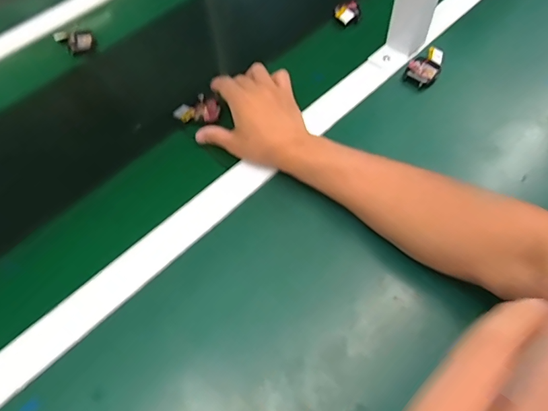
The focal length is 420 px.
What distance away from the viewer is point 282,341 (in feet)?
1.280

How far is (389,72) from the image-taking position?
0.550 m

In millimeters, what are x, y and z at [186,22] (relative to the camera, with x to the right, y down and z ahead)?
(-238, -500, 1145)

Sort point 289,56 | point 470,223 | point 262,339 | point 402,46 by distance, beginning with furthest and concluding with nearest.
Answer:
point 289,56, point 402,46, point 262,339, point 470,223

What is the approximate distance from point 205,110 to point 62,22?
352 millimetres

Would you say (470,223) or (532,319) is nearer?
(532,319)

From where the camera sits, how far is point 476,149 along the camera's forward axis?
487 mm

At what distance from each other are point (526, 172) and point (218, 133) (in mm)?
355

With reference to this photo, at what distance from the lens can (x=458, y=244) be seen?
14.09 inches

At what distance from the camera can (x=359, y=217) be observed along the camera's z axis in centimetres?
42.7

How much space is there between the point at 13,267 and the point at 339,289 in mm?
354

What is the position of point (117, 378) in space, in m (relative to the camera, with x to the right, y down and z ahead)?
(-0.139, 0.153, 0.378)

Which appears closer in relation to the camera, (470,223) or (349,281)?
(470,223)

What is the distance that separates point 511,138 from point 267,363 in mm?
370

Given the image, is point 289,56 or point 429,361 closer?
point 429,361

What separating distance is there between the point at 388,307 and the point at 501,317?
25.9 centimetres

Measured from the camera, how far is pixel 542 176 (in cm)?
47.2

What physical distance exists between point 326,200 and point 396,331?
14.6cm

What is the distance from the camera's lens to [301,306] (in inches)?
15.88

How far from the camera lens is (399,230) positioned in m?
0.388

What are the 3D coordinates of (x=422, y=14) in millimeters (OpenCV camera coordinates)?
(189, -243, 528)

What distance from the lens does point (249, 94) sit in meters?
0.459

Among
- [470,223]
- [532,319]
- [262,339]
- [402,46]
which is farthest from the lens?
[402,46]
